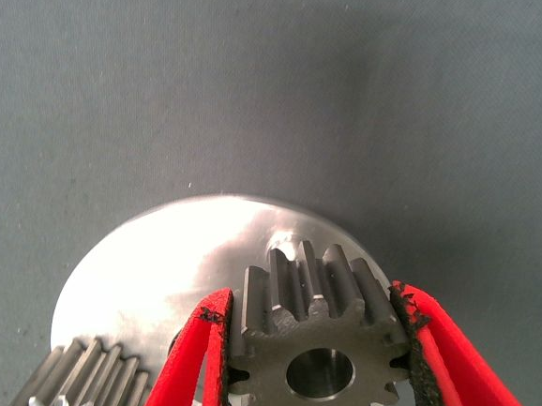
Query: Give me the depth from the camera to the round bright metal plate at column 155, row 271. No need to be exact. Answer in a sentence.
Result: Its depth is about 13 centimeters.
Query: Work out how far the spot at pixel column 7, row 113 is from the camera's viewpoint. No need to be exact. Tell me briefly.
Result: About 12 centimeters from the camera.
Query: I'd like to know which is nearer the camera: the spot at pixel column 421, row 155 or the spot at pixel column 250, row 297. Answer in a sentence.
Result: That's the spot at pixel column 250, row 297.
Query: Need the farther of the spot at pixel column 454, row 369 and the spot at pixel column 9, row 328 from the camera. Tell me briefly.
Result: Looks like the spot at pixel column 9, row 328.
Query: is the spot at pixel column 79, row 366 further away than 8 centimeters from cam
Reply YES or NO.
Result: YES.
